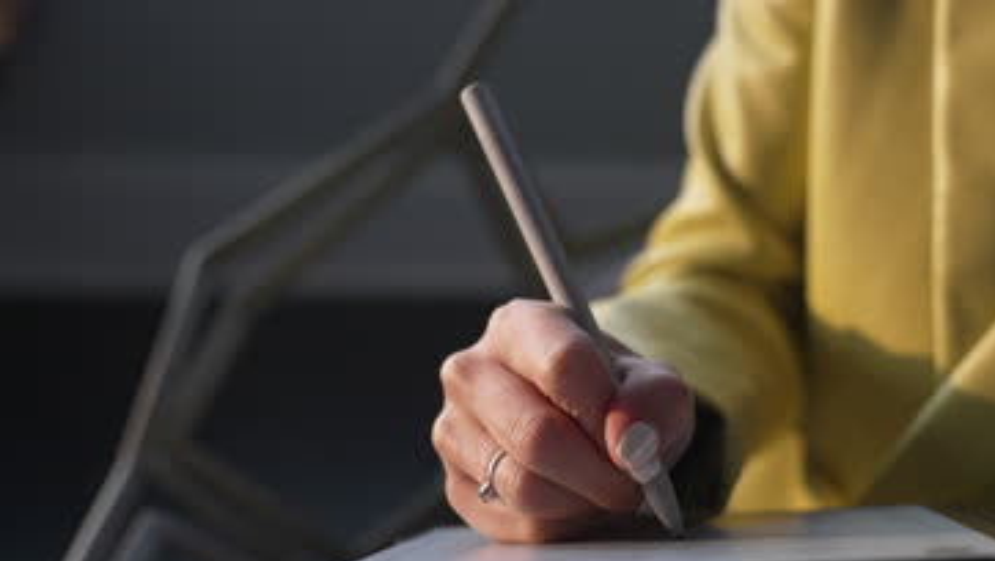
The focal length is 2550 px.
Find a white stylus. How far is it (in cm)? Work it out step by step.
Pixel: (564, 281)
Opposite edges: (471, 89), (680, 529)
Apparent size = √((680 - 471)² + (529 - 89)²) = 487 px
Real size ≈ 16.3 cm
Distance from the camera = focal length × real size / apparent size = 2550 × 16.3 / 487 = 85.3 cm
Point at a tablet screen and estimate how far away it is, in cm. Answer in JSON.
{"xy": [680, 556], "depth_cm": 74.4}
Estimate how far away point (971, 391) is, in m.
1.008
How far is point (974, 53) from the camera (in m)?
1.045
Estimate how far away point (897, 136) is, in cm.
108.4
